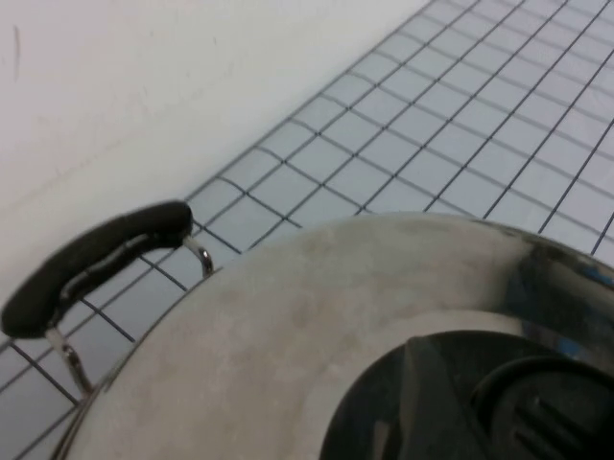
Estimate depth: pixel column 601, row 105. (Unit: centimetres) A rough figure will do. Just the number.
62
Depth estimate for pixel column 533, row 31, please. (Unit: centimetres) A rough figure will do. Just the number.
72
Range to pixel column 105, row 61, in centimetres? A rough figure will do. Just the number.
34
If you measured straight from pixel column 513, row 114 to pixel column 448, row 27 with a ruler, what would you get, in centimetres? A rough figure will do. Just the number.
17
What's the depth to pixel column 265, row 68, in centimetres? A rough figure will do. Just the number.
48
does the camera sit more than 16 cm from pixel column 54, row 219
yes
